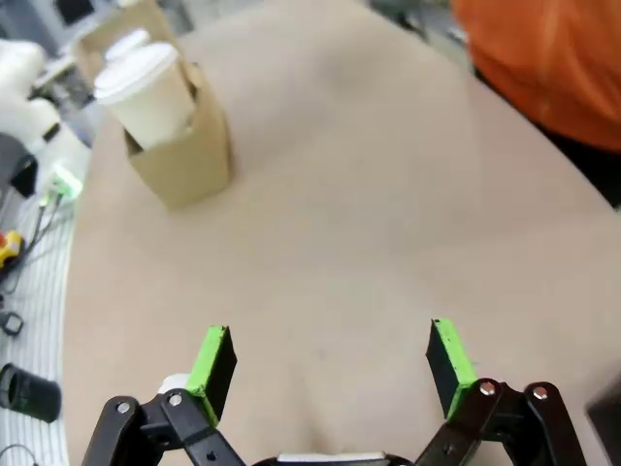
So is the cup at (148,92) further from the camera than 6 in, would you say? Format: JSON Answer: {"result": true}
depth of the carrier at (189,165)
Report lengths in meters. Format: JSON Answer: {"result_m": 0.362}
